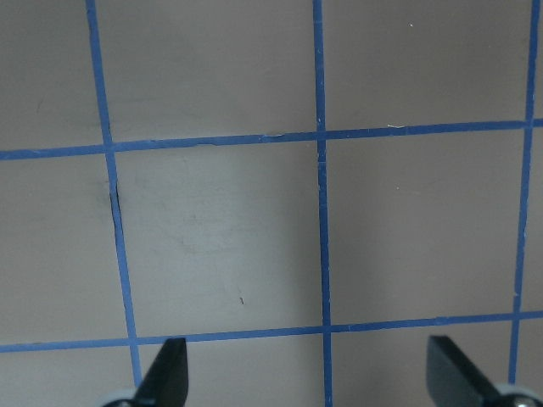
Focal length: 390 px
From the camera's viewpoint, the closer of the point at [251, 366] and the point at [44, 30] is the point at [44, 30].
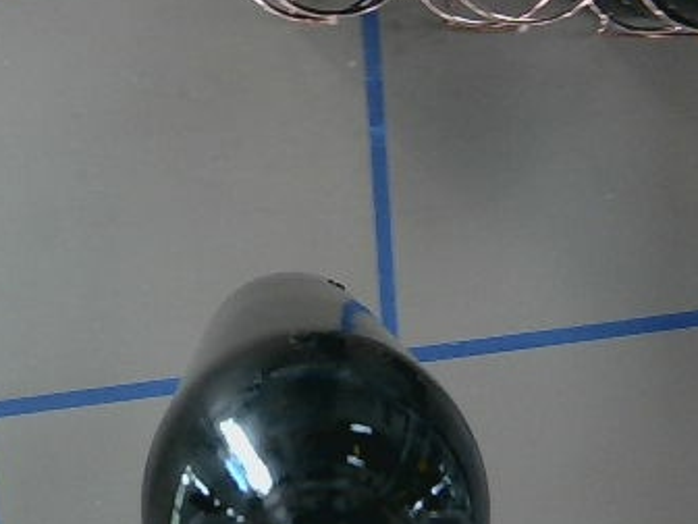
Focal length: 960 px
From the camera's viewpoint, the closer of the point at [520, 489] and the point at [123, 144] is the point at [123, 144].
